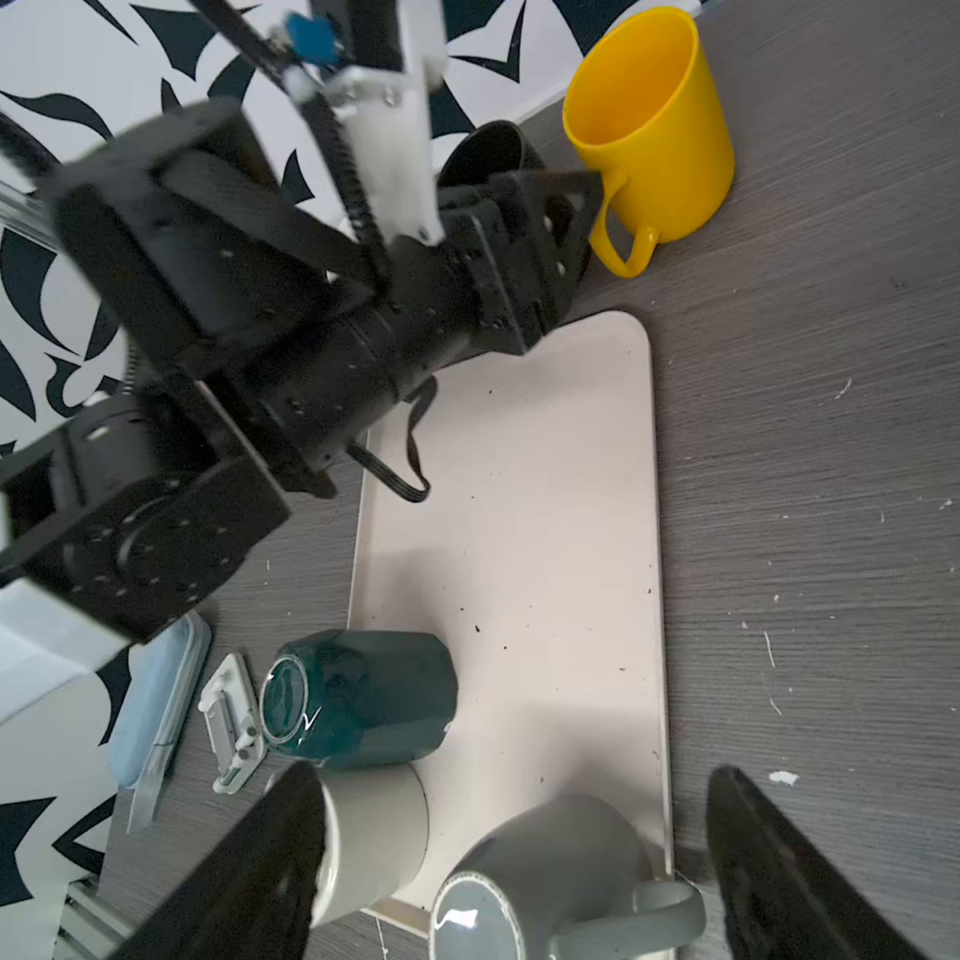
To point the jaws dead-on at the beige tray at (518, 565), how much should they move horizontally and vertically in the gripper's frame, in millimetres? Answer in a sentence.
In the gripper frame, pointing the fingers straight at the beige tray at (518, 565) calls for a shift of 7 mm to the right and 132 mm down.
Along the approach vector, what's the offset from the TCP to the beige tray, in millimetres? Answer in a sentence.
Along the gripper's pointing direction, the beige tray lies ahead of the fingertips by 255 mm.
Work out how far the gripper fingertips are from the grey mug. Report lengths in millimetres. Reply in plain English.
Straight-line range from the fingertips to the grey mug: 181 mm.
